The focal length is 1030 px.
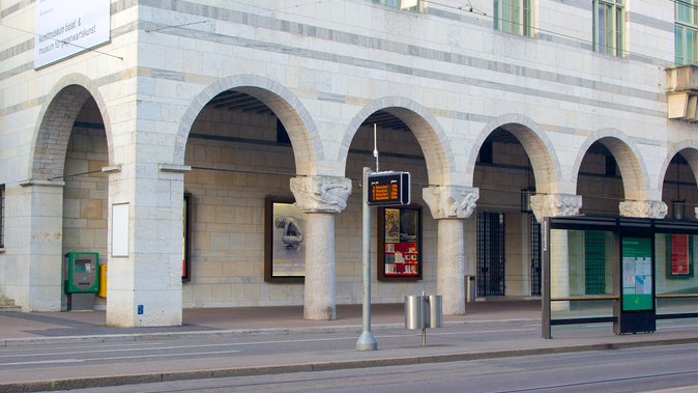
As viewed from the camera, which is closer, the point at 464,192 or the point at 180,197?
the point at 180,197

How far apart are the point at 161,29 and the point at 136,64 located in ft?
3.49

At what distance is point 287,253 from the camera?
3264cm

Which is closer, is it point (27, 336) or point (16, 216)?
point (27, 336)

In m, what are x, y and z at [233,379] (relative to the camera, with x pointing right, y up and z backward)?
(-1.65, -2.61, -14.93)

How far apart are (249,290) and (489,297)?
11246mm

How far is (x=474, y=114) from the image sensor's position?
30.4 meters

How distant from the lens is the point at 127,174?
23.7 meters

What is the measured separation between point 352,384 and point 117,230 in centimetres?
1130

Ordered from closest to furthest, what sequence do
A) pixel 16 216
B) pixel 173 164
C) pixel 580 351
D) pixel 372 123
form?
pixel 580 351 → pixel 173 164 → pixel 16 216 → pixel 372 123

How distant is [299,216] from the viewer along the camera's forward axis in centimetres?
3315

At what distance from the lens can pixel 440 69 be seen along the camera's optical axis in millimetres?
29508

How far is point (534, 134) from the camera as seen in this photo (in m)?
32.0

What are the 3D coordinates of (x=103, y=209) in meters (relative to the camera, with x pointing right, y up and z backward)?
(-7.13, -0.39, -30.16)

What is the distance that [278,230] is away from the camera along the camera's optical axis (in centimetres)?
3249

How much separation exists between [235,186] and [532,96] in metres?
9.62

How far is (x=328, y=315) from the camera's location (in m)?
26.7

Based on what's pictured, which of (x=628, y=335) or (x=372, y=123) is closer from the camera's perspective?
(x=628, y=335)

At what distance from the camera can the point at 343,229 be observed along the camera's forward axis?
33855 millimetres

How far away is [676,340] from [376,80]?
35.2 ft

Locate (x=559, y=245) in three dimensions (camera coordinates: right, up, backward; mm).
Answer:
(4332, -1000, -21173)

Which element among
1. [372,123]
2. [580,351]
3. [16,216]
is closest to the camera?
[580,351]

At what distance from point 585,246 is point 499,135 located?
15440 millimetres
